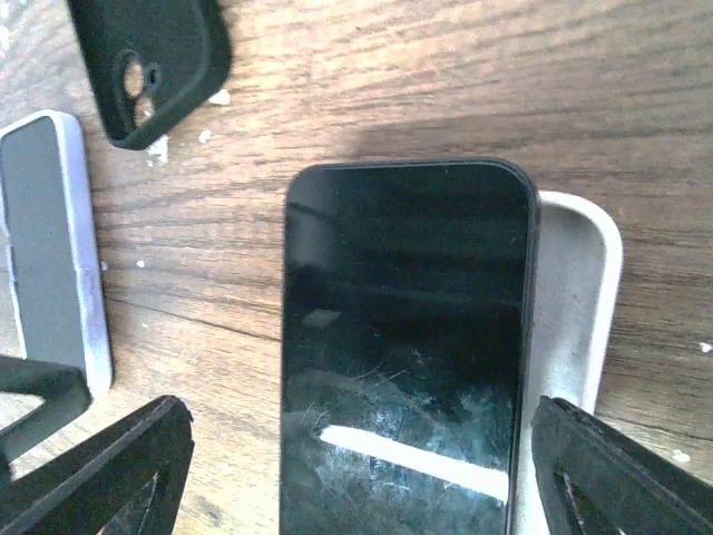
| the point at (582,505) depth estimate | 0.079m |
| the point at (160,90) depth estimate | 0.182m |
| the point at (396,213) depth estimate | 0.111m |
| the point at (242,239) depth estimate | 0.171m |
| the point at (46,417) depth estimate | 0.151m |
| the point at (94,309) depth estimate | 0.223m |
